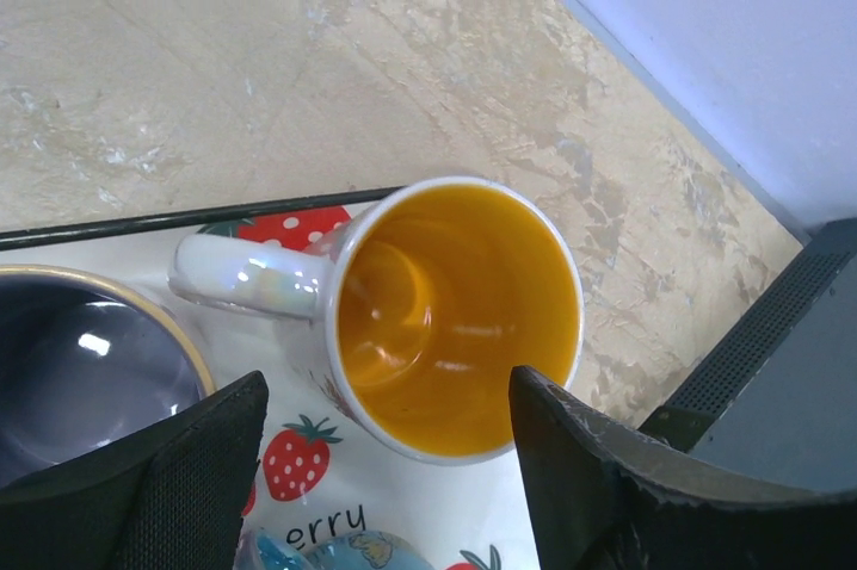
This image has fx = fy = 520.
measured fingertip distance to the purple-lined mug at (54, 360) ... 6 inches
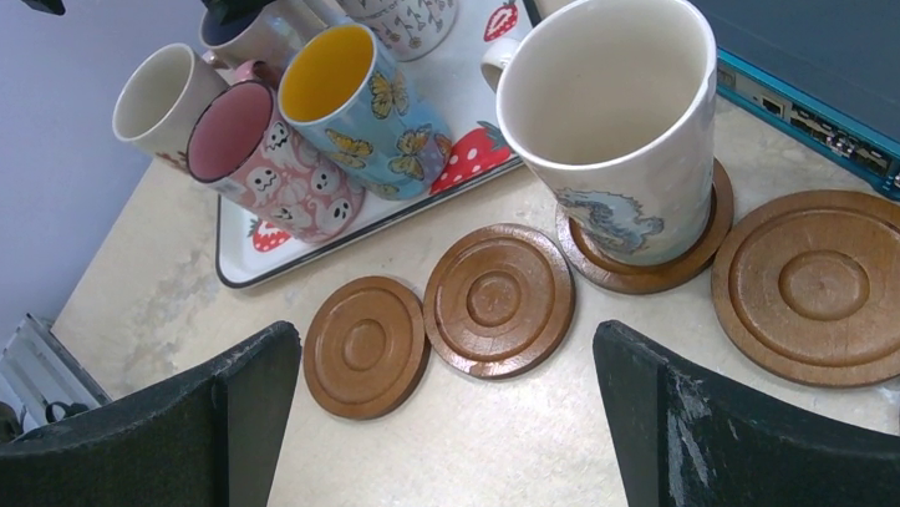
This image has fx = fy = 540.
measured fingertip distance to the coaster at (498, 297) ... 9 inches
